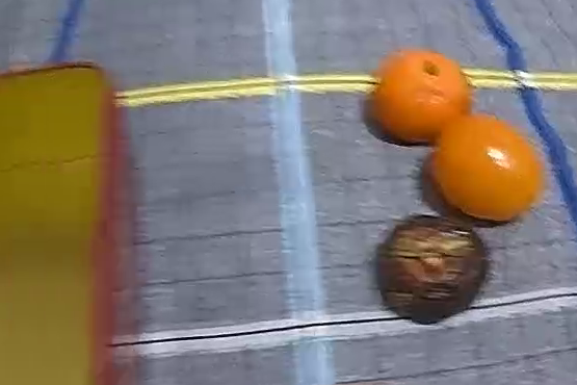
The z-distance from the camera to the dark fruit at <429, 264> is 8 inches.
